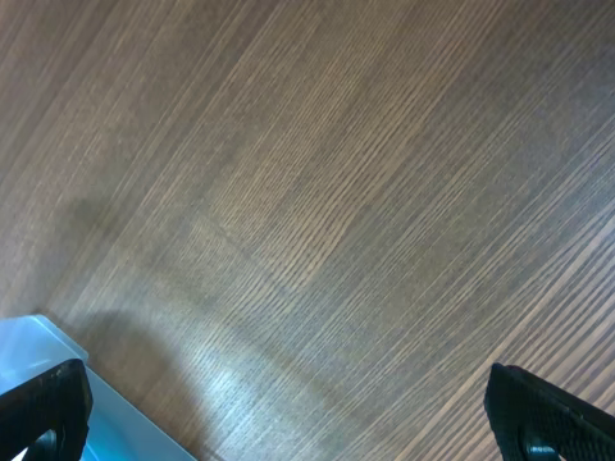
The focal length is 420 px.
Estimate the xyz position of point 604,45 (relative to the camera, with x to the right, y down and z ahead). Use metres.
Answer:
(0.172, -0.108, 0.243)

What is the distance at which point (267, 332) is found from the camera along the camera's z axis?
0.989 feet

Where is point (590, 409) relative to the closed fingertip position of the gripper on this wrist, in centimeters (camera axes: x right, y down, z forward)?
(5.0, -0.4, -2.4)

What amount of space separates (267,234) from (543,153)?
0.185 metres

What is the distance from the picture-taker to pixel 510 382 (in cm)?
8.7

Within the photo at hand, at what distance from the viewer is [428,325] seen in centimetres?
27.1

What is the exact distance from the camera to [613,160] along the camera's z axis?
0.796 ft

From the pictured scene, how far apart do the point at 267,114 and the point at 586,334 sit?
24.8cm

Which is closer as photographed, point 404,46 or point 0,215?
point 404,46

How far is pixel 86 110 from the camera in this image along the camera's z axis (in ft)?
1.124

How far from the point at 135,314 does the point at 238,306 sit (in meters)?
0.093

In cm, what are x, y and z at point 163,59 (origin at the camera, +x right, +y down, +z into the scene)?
(-11.3, -13.4, 32.2)

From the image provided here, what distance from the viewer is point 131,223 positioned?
1.089ft

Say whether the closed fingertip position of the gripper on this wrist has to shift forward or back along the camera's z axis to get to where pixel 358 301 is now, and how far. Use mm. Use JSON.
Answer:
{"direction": "forward", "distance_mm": 189}

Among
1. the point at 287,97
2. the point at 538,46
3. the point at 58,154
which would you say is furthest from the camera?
the point at 58,154

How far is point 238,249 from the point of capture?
307 millimetres

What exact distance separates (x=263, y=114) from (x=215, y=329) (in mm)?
164

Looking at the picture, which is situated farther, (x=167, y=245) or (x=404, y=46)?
(x=167, y=245)

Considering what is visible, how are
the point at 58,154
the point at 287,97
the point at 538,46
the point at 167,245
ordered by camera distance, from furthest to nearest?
the point at 58,154 → the point at 167,245 → the point at 287,97 → the point at 538,46

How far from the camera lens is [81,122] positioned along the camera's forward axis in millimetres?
344

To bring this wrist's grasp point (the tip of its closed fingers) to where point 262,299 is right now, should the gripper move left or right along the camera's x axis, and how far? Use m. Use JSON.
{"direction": "left", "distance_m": 0.031}

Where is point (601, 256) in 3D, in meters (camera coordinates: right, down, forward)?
(0.172, 0.015, 0.245)

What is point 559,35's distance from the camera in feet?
0.815

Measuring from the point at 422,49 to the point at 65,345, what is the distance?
0.358 metres

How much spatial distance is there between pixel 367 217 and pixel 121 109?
21.8 centimetres

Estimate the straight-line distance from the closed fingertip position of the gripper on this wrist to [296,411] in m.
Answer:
0.223

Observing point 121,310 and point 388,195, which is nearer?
point 388,195
